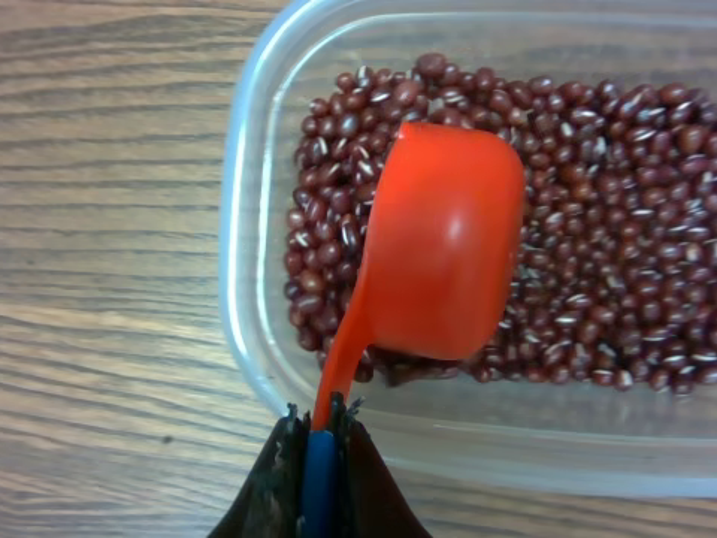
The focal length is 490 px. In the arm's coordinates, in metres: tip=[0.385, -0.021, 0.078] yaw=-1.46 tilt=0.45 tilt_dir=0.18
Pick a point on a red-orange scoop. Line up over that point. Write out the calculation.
Red-orange scoop: at (424, 311)
Going straight down, the gripper lands at: (342, 366)
Error right in the image ≈ 0.020 m
Error up in the image ≈ 0.026 m
Image right, in the arm's axes = (cos(yaw), sin(yaw)) = (cos(-1.46), sin(-1.46)) = (0.111, -0.994)
Image up, in the arm's axes = (-sin(yaw), cos(yaw)) = (0.994, 0.111)
Move = error right * image right + error up * image up = 0.020 * (0.111, -0.994) + 0.026 * (0.994, 0.111) = (0.028, -0.017) m
Target = tip + move = (0.385, -0.021) + (0.028, -0.017) = (0.413, -0.038) m
Distance to move = sqrt(0.028^2 + (-0.017)^2) = 0.033 m
Lined up before moving (within 0.02 m)? 0.033 >= 0.02, so no
